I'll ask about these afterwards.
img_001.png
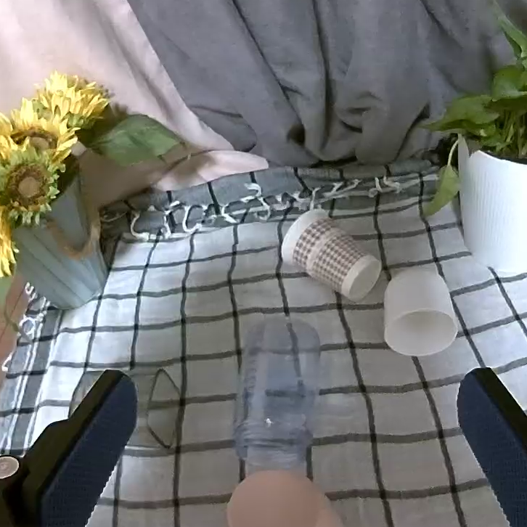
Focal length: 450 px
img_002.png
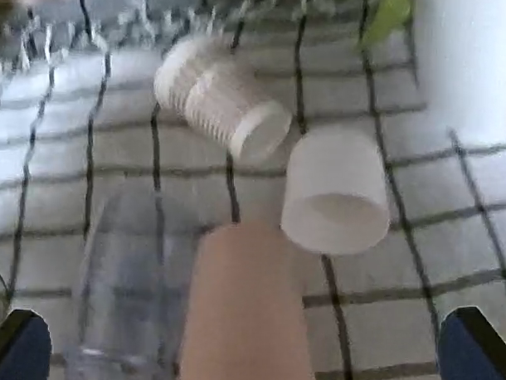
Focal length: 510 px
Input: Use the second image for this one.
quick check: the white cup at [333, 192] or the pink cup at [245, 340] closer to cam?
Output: the pink cup
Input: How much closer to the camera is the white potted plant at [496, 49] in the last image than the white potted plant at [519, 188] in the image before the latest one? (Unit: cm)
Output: 8.5 centimeters
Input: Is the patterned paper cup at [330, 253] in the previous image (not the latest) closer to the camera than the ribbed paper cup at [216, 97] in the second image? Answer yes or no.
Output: no
